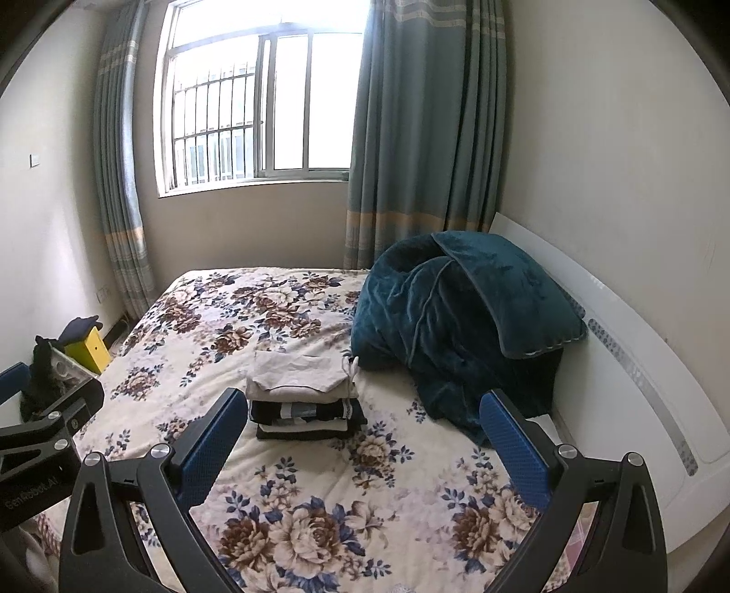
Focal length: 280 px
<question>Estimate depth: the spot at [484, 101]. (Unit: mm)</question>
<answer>It's about 1231 mm away.</answer>
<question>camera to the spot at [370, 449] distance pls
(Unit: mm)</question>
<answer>832 mm.</answer>
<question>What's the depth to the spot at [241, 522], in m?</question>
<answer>Close to 0.570 m.</answer>
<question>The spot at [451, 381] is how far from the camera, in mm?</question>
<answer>Somewhere near 948 mm.</answer>
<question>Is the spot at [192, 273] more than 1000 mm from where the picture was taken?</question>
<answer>Yes</answer>
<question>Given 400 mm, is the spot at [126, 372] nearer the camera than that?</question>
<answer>No</answer>
